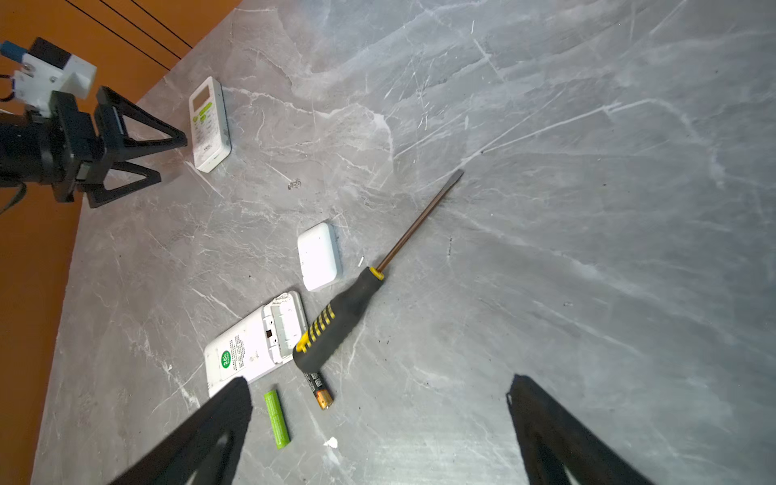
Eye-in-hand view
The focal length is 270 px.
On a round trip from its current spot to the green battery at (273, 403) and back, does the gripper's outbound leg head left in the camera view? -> yes
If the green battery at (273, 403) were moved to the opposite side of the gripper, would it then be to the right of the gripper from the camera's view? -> yes
